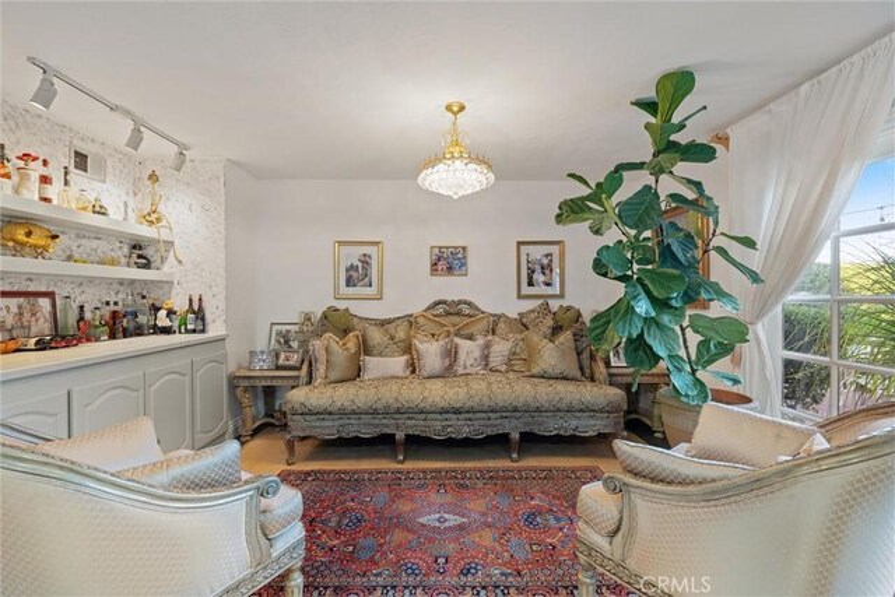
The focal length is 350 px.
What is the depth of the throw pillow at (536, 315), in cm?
355.9
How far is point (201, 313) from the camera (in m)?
3.033
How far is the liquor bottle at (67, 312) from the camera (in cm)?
239.1
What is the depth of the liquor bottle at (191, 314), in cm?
297.9
